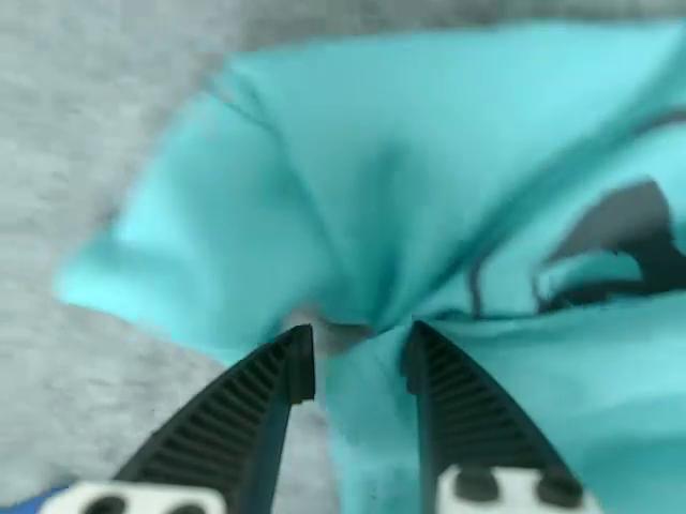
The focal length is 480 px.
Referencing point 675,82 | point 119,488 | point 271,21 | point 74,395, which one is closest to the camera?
point 119,488

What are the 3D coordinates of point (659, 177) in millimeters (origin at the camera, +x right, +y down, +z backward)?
(79, -20, -121)

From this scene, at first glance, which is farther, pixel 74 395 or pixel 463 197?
pixel 74 395

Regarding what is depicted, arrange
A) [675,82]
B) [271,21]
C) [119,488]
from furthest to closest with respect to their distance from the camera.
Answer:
[271,21], [675,82], [119,488]

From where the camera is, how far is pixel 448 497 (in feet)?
0.237

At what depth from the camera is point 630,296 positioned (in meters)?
0.125

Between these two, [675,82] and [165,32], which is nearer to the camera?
[675,82]

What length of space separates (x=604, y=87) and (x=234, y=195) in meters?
0.101

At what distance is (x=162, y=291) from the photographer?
13.5cm

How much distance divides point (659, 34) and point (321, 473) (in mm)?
162

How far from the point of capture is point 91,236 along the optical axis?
0.541 feet

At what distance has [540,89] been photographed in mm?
127

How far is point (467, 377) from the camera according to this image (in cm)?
10.7

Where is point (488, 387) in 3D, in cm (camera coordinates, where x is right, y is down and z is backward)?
(3.1, 2.7, -10.2)

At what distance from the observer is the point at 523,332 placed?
0.130 m

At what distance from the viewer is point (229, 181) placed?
136 mm

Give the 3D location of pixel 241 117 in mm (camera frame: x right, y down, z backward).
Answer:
(-29, -41, -140)

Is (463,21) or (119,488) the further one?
(463,21)

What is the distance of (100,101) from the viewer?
0.157 metres

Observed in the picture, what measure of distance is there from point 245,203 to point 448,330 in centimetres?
6.7

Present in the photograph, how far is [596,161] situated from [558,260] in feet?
0.092

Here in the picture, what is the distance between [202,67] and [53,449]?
148mm
